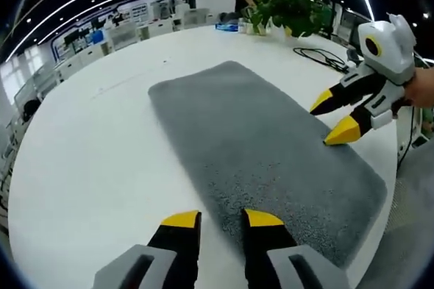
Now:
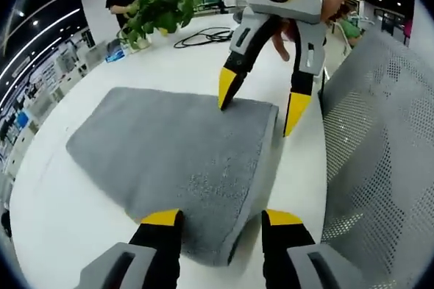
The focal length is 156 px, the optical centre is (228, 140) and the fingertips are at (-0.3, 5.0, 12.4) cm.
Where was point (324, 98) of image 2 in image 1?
[400, 168]
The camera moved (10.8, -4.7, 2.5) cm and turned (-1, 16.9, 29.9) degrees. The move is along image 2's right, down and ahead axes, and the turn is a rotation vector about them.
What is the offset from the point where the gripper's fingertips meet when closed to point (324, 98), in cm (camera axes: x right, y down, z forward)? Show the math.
Same point in image 1: (400, 168)
Lens distortion: too large to triangulate
Depth ≈ 22.1 cm
Right of the camera ≈ 16.3 cm
Down from the camera ≈ -7.2 cm
Offset = (right, down, depth) - fingertips = (16.3, -7.2, 22.1) - (-0.3, 5.0, 12.4) = (16.6, -12.2, 9.7) cm
Between the fingers? no
